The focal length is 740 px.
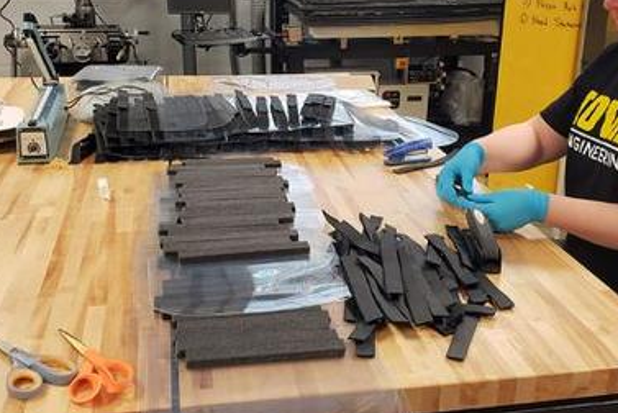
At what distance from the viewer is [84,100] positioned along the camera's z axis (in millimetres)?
2030

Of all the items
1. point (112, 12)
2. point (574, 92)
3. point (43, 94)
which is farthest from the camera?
point (112, 12)

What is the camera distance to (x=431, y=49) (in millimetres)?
4205

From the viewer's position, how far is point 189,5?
4.30 m

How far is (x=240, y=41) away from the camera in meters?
4.11

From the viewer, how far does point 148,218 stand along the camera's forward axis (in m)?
1.35

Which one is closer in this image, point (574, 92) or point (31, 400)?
point (31, 400)

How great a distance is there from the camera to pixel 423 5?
12.8 ft

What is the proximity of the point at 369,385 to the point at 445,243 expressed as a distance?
409 millimetres

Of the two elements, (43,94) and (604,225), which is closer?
(604,225)

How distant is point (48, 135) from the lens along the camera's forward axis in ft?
5.48

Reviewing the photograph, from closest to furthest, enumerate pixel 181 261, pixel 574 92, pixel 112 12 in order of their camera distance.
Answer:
1. pixel 181 261
2. pixel 574 92
3. pixel 112 12

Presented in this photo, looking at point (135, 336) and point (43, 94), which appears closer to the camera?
point (135, 336)

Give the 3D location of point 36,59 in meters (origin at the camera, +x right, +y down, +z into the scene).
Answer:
(-0.75, -0.41, 2.03)

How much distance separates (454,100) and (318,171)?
10.4 ft

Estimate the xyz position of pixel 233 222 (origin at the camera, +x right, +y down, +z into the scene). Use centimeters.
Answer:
(-13, 3, 125)

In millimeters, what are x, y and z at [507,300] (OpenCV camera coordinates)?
(284, 135, 1066)

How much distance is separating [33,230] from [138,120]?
0.51 m

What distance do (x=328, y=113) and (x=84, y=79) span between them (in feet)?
2.81

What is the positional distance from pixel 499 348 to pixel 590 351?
0.38 ft

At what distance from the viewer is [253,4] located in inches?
196

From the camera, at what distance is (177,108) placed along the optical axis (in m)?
1.85

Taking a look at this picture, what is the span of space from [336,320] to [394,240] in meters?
0.24
